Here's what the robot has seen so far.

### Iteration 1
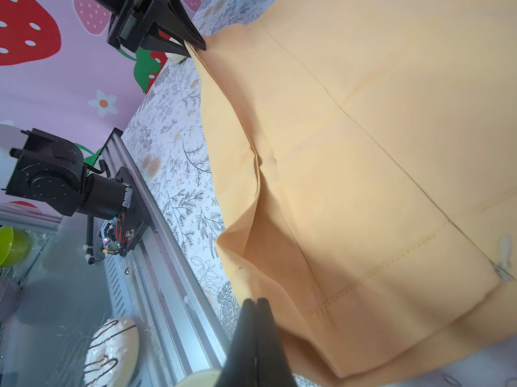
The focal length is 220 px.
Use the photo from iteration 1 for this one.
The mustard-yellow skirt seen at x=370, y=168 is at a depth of 15 cm.
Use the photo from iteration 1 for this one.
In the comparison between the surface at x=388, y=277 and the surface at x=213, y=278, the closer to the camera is the surface at x=388, y=277.

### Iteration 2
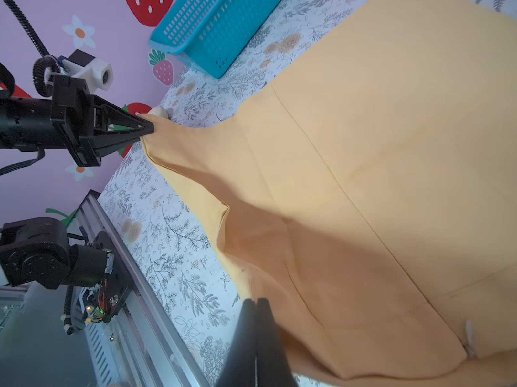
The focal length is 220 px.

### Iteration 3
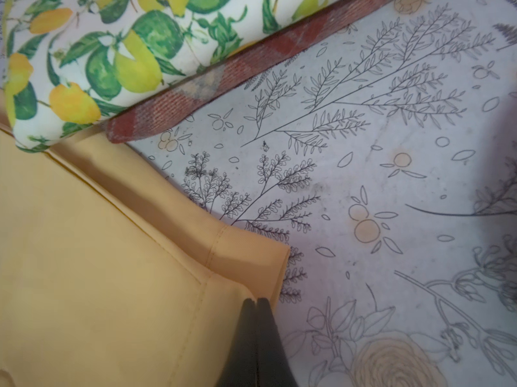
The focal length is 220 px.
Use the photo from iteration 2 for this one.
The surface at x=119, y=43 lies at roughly 57 cm from the camera.

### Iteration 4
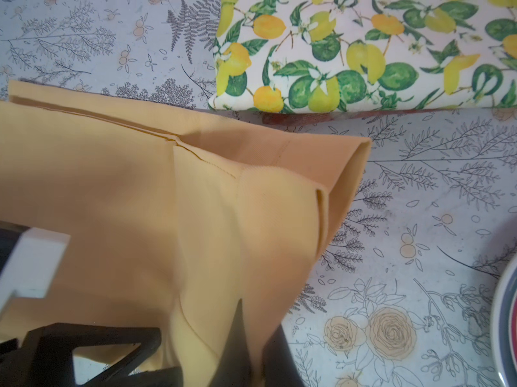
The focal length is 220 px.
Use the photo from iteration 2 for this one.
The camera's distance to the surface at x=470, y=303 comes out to 16 cm.
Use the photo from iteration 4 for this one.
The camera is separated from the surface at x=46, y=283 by 12 cm.
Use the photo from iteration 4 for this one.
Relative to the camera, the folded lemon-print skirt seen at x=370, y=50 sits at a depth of 15 cm.
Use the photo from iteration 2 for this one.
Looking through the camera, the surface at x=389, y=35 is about 29 cm away.
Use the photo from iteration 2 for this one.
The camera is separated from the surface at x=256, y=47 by 46 cm.
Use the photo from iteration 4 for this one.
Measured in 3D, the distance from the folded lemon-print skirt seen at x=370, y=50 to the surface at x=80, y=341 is 28 cm.
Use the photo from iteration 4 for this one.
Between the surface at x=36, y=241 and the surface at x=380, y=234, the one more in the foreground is the surface at x=36, y=241.
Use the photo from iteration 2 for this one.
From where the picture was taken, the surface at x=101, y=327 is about 36 cm away.
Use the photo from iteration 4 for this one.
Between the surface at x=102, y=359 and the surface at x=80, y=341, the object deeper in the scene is the surface at x=102, y=359.
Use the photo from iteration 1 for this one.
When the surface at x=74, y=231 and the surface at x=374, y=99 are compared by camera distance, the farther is the surface at x=74, y=231.
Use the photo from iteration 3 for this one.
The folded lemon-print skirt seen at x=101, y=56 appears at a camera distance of 10 cm.
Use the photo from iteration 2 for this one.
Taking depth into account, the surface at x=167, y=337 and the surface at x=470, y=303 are 32 cm apart.
